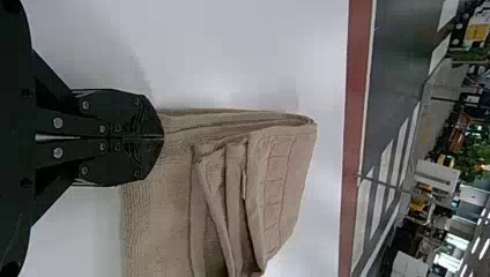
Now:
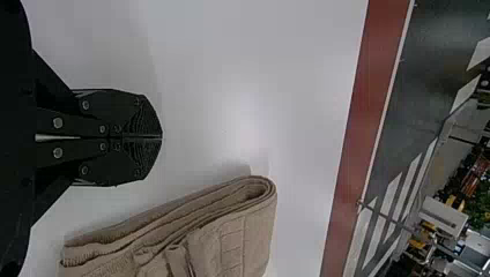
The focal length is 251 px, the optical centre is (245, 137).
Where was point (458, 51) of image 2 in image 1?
[427, 13]
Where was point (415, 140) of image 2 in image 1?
[400, 106]
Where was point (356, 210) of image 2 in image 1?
[356, 183]
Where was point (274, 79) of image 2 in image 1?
[271, 23]
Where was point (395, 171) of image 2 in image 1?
[387, 138]
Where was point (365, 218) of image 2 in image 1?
[365, 189]
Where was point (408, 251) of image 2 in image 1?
[409, 214]
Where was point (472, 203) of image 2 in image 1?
[461, 159]
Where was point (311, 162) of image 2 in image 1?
[318, 120]
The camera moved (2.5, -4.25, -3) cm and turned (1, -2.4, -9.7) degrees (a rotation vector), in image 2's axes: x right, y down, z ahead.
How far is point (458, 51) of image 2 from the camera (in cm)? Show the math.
Same point in image 1: (427, 13)
Lens distortion: small
Corrected for the turn = (427, 13) rotated by (-1, 2.4, 9.7) degrees = (461, 48)
Disparity in x = 461 - 458 = 3 px, too small to triangulate
Estimated depth ≈ 415.7 cm
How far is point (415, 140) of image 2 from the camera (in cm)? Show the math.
Same point in image 1: (400, 106)
Lens distortion: small
Corrected for the turn = (400, 106) rotated by (-1, 2.4, 9.7) degrees = (417, 138)
Disparity in x = 417 - 415 = 2 px, too small to triangulate
Estimated depth ≈ 433.0 cm
